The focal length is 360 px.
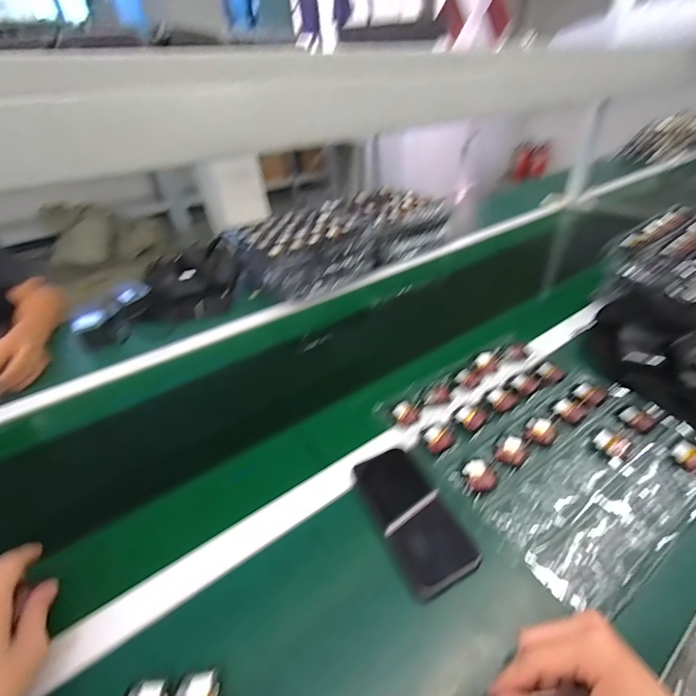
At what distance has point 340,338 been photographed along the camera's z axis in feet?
3.245

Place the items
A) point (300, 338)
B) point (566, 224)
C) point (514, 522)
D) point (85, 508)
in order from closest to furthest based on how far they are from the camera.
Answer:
point (514, 522)
point (85, 508)
point (300, 338)
point (566, 224)

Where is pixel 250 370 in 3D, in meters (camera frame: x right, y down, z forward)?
(-0.220, 0.051, 0.841)

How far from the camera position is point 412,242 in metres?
1.017

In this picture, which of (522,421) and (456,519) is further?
(522,421)

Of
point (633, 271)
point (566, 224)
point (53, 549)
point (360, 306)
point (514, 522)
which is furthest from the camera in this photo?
point (566, 224)

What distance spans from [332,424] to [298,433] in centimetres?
9.6

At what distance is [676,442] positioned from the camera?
1.448 feet

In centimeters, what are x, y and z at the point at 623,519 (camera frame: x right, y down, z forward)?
(30.3, 18.8, 38.2)

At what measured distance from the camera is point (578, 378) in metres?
0.543

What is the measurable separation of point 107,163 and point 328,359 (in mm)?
749

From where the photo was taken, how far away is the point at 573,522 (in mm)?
376

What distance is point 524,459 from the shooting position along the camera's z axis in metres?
0.446

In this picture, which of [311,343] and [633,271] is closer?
[633,271]

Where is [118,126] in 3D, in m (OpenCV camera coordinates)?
(-0.135, -0.131, 0.225)

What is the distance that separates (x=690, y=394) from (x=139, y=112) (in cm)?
66.2

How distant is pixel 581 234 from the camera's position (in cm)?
120.6

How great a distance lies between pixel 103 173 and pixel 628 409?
627 millimetres

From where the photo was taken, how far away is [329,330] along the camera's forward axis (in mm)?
964

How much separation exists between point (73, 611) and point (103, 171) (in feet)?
1.543

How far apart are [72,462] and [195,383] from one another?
25.7 centimetres

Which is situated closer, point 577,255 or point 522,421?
point 522,421

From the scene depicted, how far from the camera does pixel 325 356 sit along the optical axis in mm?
954
